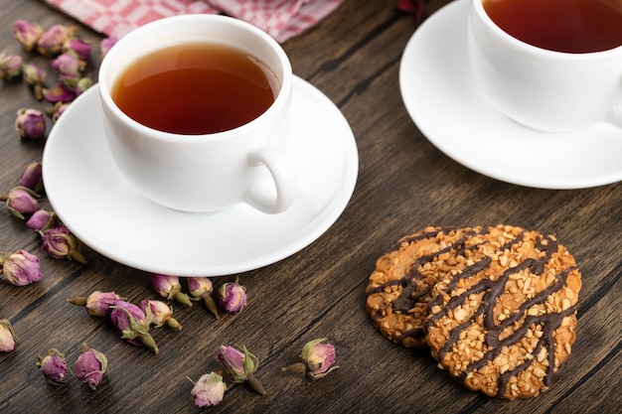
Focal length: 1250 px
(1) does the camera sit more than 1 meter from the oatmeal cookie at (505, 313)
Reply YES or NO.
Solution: NO
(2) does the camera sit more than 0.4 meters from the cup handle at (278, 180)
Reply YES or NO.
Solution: YES
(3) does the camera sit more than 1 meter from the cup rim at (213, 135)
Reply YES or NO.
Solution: NO
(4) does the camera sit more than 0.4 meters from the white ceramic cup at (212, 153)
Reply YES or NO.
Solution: YES
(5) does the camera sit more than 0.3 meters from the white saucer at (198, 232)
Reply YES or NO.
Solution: YES
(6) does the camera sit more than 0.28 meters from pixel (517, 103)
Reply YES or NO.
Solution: YES
